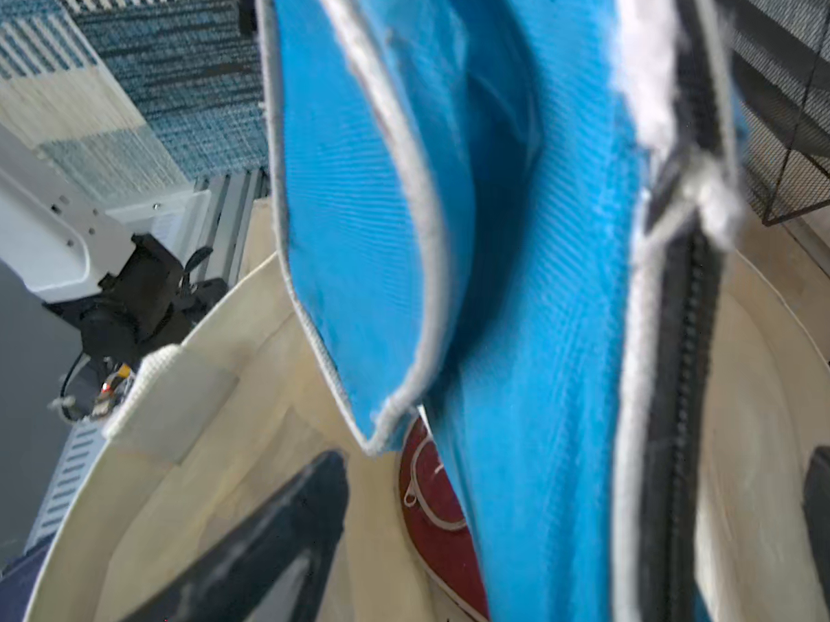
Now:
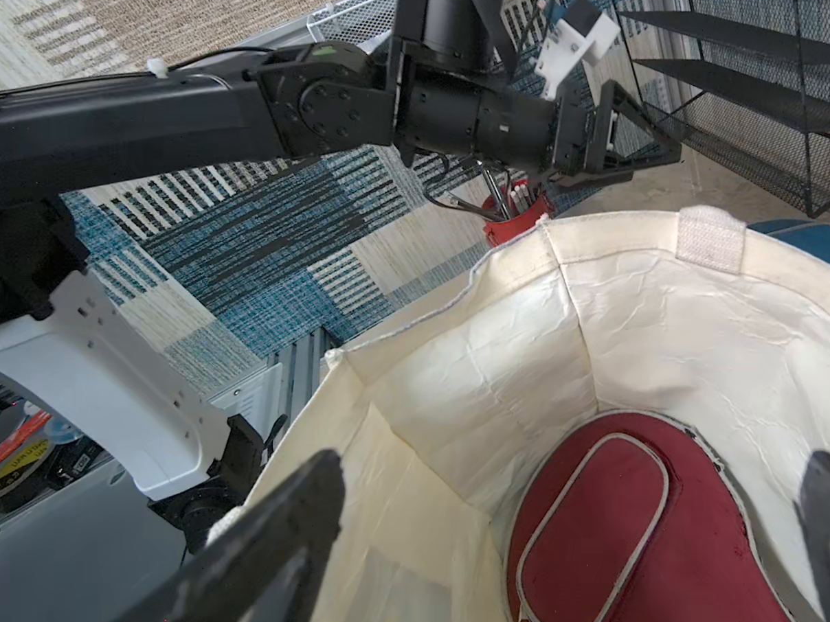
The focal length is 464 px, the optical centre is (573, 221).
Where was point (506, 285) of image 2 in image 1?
moved
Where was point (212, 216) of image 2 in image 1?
[163, 13]
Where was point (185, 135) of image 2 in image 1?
moved
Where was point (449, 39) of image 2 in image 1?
moved
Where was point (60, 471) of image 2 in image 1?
out of view
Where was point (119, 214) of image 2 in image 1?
out of view
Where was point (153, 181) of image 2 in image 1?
out of view
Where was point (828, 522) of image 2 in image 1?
on the gripper
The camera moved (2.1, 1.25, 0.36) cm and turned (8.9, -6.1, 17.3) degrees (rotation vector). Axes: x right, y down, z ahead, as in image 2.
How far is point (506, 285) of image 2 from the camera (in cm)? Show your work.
In image 1: it moved, so can't triangulate
Estimated depth: about 30.2 cm
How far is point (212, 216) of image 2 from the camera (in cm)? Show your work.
In image 1: (163, 13)
Lens distortion: small, but non-square pixels can throw off triangulation
Estimated depth: about 64.6 cm
